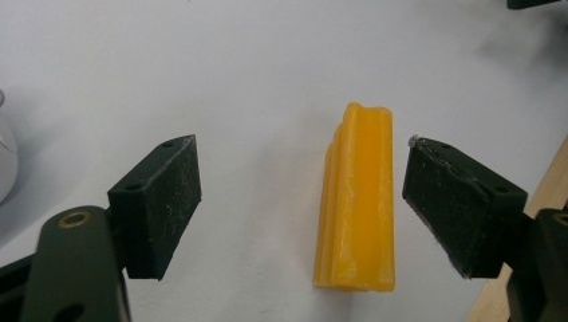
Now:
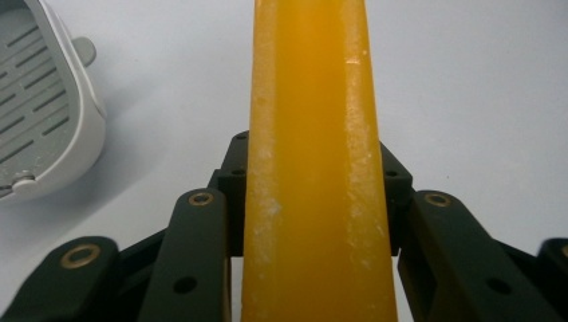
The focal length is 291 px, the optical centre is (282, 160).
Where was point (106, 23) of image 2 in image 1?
[32, 74]
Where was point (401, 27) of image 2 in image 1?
[294, 50]
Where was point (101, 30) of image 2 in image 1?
[27, 80]
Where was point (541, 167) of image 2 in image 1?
hidden
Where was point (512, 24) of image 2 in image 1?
[391, 38]
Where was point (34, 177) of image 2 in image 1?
out of view
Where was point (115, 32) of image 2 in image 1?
[40, 81]
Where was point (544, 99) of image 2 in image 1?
[422, 96]
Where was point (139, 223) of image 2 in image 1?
hidden
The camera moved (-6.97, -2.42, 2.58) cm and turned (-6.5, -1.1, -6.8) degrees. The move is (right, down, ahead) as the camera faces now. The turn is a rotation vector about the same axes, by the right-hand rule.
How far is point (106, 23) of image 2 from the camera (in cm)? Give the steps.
Match in image 1: (32, 74)
Lens distortion: small
Without the rotation = (32, 74) rotated by (6.5, 1.1, 6.8) degrees = (44, 8)
Disparity in x = 44 - 106 = -62 px
Pixels from centre = 44 - 282 = -238 px
Depth = (focal length * move right - pixels from centre * move ahead) / disparity = (291 * (-6.97) - (-238) * 2.58) / (-62) = (-2028.27 - (-614.04)) / (-62) = -1414.23 / (-62) = 22.8 cm
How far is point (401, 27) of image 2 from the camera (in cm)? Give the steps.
Match in image 1: (294, 50)
Lens distortion: small
Without the rotation = (294, 50) rotated by (6.5, 1.1, 6.8) degrees = (316, 13)
Disparity in x = 316 - 401 = -85 px
Pixels from centre = 316 - 282 = 34 px
Depth = (focal length * move right - pixels from centre * move ahead) / disparity = (291 * (-6.97) - 34 * 2.58) / (-85) = (-2028.27 - 87.72) / (-85) = -2115.99 / (-85) = 24.9 cm
